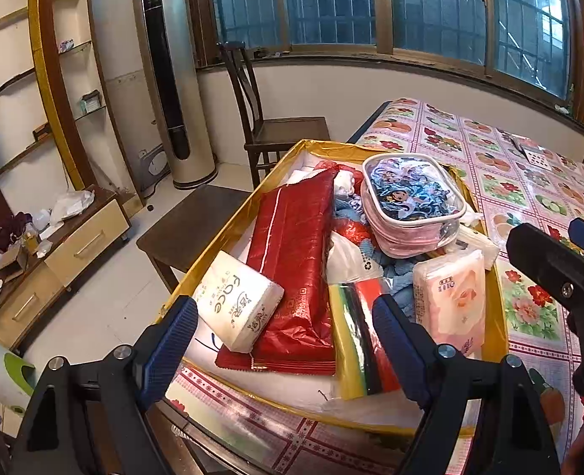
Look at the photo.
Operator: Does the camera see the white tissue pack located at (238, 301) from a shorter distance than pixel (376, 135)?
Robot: Yes
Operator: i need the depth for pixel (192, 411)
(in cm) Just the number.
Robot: 14.1
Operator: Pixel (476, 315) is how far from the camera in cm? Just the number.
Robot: 14.0
